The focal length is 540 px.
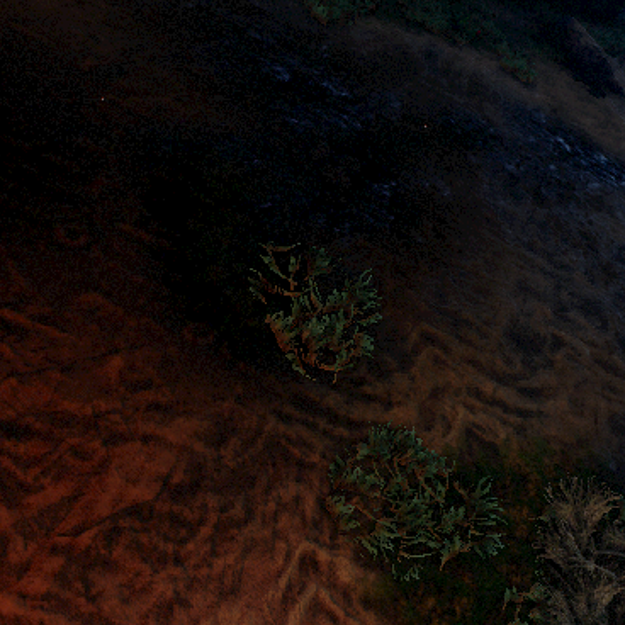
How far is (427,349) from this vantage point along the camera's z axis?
3958mm

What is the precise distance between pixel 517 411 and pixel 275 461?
195cm

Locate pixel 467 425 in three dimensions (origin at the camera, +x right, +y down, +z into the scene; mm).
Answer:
(1010, 758, 3672)

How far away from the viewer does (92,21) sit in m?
4.70

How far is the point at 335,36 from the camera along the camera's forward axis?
22.0ft

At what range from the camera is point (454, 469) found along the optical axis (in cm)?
337

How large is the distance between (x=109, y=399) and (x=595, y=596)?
265 centimetres

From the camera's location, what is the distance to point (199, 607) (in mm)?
2278

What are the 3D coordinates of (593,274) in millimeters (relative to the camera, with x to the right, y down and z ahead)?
(2795, -361, 5798)

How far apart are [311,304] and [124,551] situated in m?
2.01

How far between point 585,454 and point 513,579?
4.16ft

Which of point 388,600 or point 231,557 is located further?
point 388,600

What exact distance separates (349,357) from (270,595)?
154 centimetres

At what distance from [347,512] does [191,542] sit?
0.83 m

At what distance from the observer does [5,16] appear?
13.9 feet

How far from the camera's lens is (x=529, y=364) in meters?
4.37

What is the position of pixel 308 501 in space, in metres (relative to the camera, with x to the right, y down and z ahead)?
(-0.03, 1.00, 2.81)

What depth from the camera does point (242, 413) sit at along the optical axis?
9.78 ft

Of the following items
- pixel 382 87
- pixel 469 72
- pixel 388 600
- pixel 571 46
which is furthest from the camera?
pixel 571 46

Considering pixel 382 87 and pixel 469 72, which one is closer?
pixel 382 87

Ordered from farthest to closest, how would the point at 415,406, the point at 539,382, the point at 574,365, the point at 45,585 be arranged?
the point at 574,365
the point at 539,382
the point at 415,406
the point at 45,585

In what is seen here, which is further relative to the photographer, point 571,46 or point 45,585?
point 571,46

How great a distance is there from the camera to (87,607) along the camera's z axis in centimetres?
208
